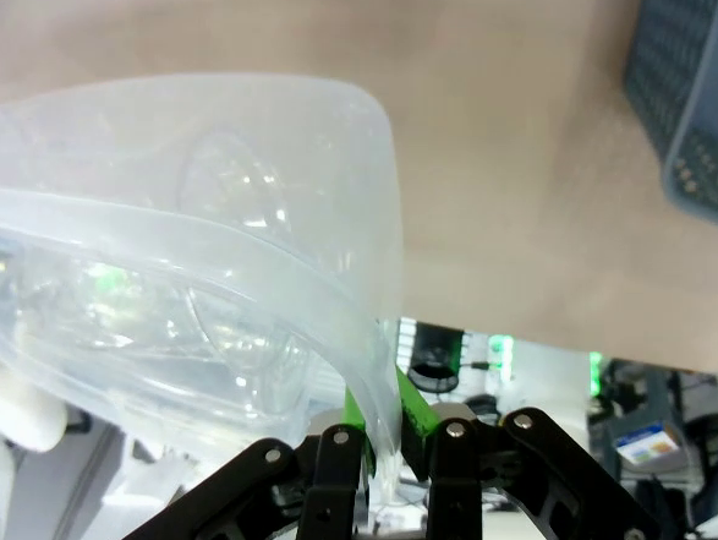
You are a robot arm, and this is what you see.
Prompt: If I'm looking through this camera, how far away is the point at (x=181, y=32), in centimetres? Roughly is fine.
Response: 31 centimetres.

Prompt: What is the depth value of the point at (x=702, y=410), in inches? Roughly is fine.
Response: Close to 68 inches.

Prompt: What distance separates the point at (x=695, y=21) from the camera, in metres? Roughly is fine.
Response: 0.15 metres.

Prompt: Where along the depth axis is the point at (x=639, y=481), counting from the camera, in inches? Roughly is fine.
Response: Looks like 79 inches.

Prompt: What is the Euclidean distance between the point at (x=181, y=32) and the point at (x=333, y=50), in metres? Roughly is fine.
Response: The distance is about 0.13 metres.

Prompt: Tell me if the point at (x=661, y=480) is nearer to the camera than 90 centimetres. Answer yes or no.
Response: No.

